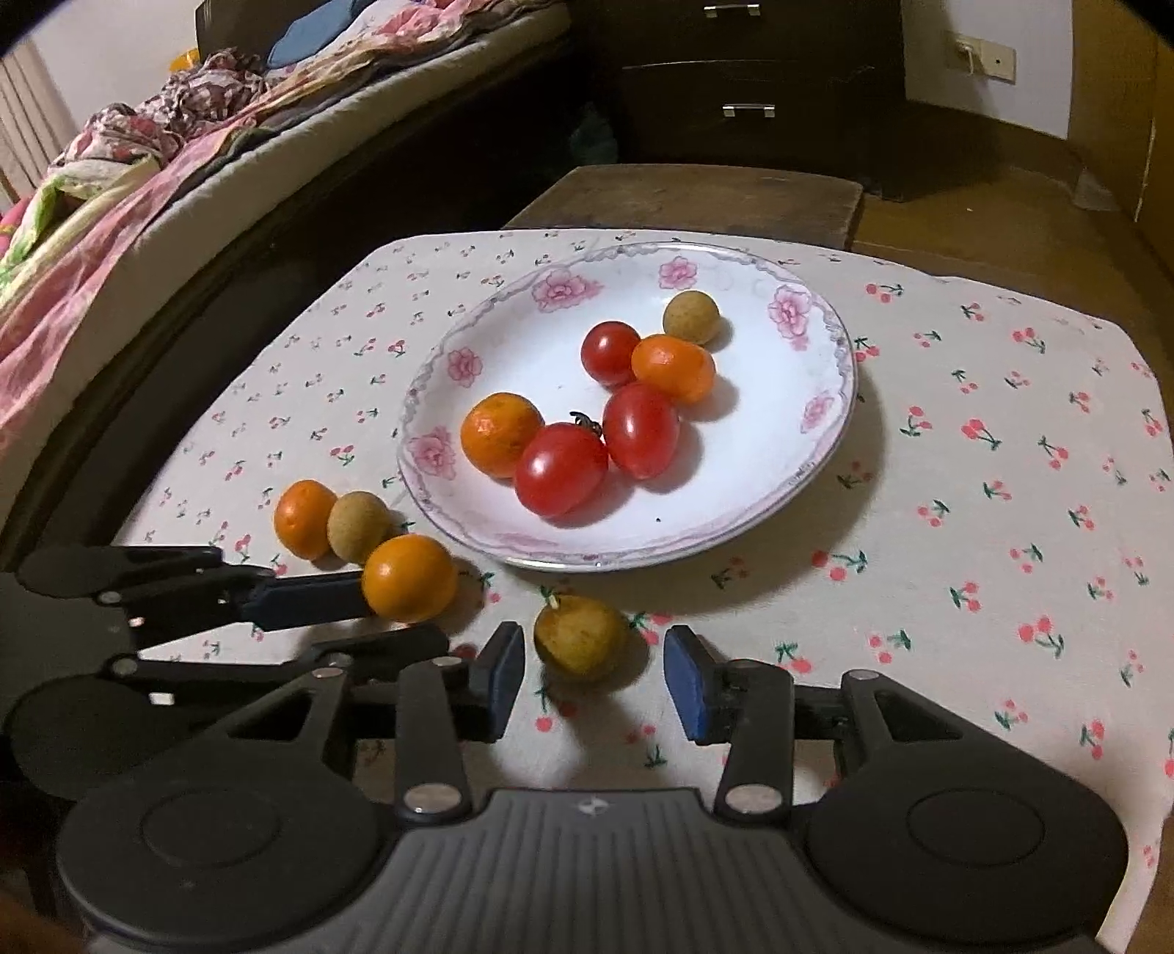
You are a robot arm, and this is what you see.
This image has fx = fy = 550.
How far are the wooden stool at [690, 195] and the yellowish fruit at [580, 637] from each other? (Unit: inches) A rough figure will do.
~14 inches

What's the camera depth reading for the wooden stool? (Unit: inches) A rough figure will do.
~15 inches

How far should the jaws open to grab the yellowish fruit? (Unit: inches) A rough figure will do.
~1 inch

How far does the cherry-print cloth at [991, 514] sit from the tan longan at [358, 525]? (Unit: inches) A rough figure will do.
~10 inches

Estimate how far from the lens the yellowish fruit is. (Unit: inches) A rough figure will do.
~6 inches

